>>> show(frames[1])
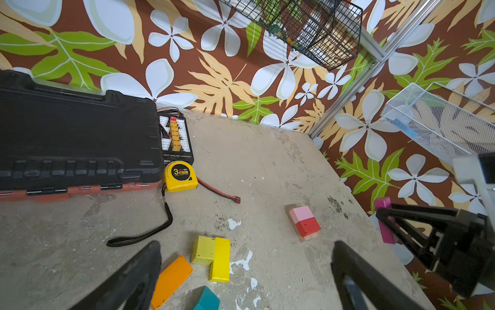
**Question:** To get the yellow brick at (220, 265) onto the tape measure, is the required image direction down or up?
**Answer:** Up.

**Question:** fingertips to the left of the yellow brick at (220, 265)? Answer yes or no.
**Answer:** No.

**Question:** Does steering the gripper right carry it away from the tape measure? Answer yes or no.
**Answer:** Yes.

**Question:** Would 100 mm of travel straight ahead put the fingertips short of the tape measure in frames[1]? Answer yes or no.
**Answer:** Yes.

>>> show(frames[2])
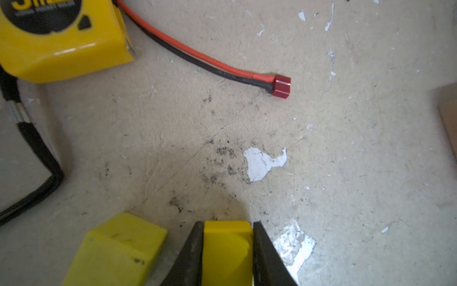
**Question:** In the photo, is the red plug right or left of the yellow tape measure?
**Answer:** Right.

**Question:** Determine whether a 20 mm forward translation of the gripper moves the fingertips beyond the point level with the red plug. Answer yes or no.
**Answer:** No.

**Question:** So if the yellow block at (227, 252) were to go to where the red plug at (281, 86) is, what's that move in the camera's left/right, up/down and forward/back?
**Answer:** Right 36 mm; up 86 mm; forward 27 mm.

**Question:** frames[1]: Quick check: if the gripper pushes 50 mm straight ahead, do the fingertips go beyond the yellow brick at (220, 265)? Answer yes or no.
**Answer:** No.

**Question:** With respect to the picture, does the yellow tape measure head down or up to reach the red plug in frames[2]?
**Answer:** Down.

